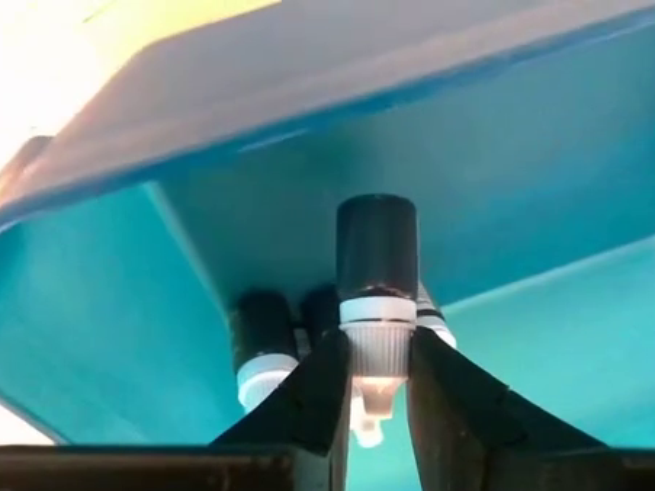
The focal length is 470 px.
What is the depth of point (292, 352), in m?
0.130
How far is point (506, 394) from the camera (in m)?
0.071
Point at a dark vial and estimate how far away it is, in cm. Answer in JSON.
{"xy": [378, 250], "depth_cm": 10.7}
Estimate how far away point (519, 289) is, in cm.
17.3
